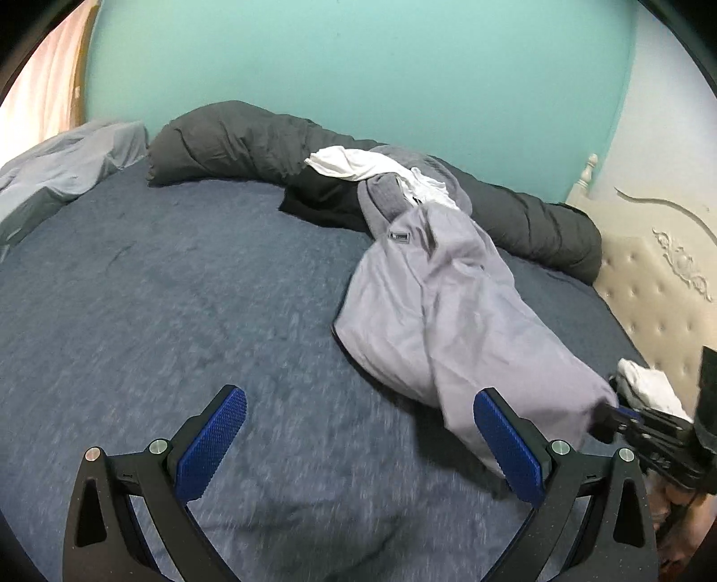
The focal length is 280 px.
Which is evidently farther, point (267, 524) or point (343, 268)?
point (343, 268)

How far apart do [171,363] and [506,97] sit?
52.83 inches

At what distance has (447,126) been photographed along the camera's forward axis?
2.945 ft

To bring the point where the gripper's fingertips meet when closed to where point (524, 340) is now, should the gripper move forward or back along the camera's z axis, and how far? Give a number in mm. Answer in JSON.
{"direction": "forward", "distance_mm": 101}

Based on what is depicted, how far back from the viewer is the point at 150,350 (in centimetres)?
28.5

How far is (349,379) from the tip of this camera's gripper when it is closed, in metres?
0.232

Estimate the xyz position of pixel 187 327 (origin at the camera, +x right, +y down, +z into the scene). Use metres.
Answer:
(-0.236, 0.027, 0.331)

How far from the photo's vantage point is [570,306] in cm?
71.1

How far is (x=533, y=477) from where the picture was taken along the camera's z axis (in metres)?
0.055

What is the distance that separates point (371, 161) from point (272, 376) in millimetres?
600

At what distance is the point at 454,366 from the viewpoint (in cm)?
25.1

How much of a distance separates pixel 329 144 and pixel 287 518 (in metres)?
0.877

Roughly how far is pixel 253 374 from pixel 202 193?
0.563 m

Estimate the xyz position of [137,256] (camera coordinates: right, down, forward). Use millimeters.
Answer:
(-414, -96, 390)

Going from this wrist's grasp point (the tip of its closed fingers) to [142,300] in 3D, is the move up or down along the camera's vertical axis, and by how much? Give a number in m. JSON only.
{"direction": "up", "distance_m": 0.046}

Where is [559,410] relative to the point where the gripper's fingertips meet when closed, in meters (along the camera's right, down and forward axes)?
(0.167, 0.051, 0.046)

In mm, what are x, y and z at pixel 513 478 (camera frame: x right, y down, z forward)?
(49, 54, 66)

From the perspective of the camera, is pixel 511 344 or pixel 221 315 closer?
pixel 511 344

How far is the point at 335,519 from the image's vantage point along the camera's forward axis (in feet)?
0.736

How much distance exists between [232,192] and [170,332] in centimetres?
48.2

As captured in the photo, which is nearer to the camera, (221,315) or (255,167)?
(221,315)

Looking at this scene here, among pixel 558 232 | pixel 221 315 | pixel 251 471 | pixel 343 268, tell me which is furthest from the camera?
pixel 558 232

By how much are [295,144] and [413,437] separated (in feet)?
2.548

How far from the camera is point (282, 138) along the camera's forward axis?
2.211ft

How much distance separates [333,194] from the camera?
64.6 centimetres

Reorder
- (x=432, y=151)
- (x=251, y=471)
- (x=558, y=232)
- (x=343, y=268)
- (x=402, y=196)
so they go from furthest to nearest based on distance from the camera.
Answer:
(x=432, y=151) → (x=558, y=232) → (x=402, y=196) → (x=343, y=268) → (x=251, y=471)

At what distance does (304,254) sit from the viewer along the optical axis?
52.7 cm
